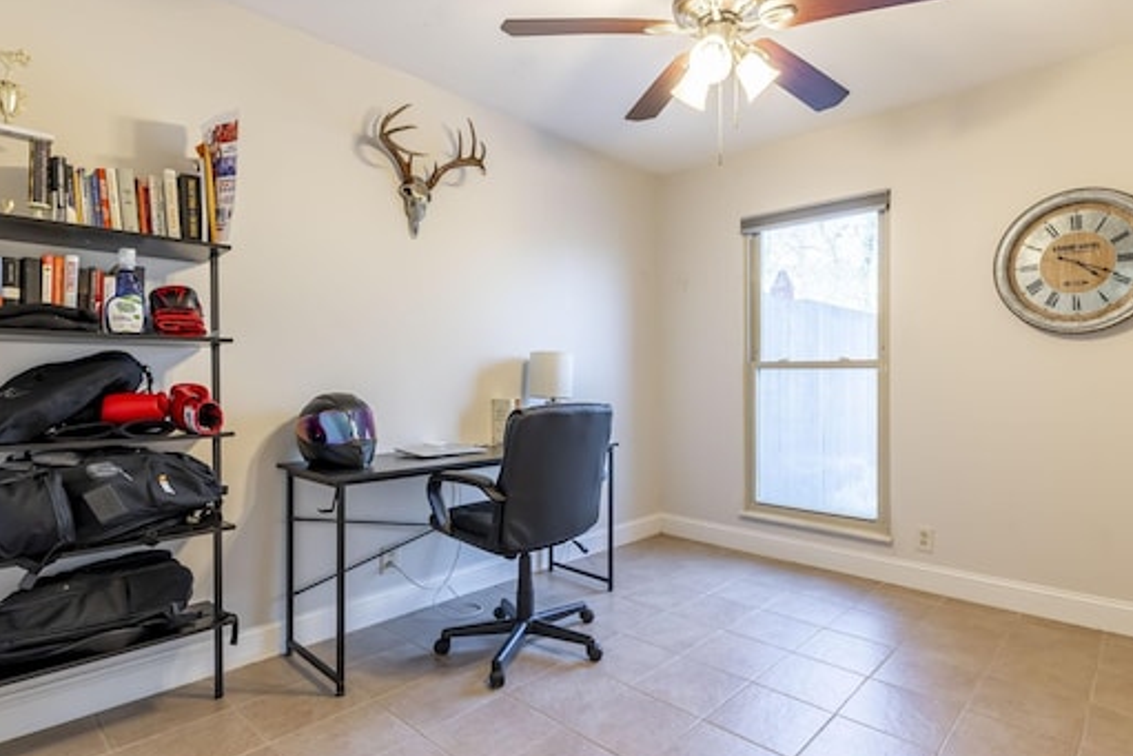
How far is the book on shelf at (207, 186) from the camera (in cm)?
203.9
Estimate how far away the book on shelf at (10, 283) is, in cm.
172.9
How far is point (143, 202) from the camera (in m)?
1.952
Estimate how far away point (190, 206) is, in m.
2.010
